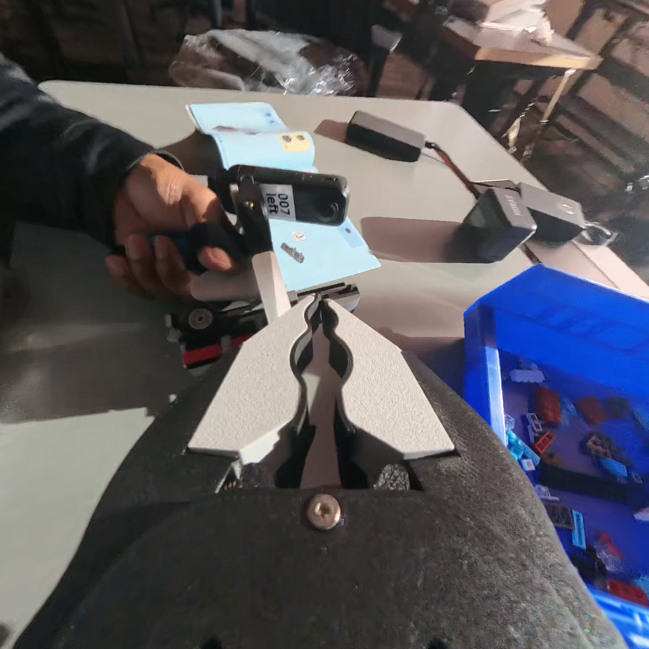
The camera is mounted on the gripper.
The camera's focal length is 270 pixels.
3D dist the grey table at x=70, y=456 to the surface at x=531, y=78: 170.1 centimetres
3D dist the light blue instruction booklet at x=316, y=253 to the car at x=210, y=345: 18.1 centimetres
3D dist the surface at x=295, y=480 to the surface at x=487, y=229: 35.3 centimetres
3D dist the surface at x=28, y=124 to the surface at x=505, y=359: 46.5 centimetres
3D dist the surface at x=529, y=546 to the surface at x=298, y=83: 103.9 centimetres
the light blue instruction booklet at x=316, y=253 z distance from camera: 31.5 centimetres
